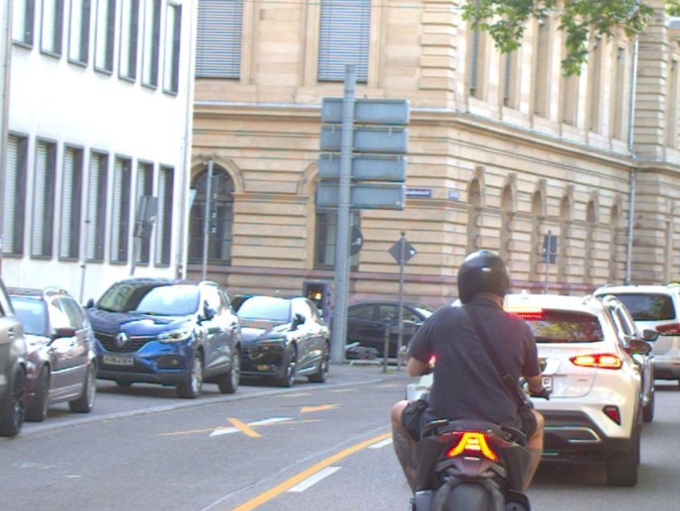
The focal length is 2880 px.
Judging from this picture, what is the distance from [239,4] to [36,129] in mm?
26077

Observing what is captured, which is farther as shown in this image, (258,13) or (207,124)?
(258,13)

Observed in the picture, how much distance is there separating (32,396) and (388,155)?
3029 centimetres

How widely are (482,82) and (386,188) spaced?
47.7 ft

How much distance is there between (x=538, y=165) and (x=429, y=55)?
7049 mm

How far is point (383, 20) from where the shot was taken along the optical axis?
71660 millimetres

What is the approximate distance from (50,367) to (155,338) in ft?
33.8

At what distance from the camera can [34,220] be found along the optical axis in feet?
157

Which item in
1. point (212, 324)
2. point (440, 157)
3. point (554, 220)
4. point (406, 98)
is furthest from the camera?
point (554, 220)

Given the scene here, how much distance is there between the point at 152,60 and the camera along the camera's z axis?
180ft

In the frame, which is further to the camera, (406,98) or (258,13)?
(258,13)

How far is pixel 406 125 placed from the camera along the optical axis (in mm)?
57576

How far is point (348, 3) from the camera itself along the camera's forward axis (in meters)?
71.8

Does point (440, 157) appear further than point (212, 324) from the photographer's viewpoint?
Yes

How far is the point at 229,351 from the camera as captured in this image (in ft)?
131

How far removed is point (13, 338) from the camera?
2673 cm

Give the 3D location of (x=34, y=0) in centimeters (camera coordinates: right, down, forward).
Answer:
(-493, -408, 4645)

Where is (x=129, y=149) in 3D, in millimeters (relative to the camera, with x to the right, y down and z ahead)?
(-3885, -1945, 53319)

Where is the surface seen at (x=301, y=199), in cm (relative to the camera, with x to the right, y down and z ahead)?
(-96, -139, 7176)

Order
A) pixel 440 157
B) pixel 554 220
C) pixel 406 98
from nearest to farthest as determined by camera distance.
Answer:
pixel 406 98, pixel 440 157, pixel 554 220

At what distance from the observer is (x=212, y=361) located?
38.9 m

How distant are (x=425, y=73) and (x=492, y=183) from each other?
350 centimetres

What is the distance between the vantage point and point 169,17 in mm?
55496
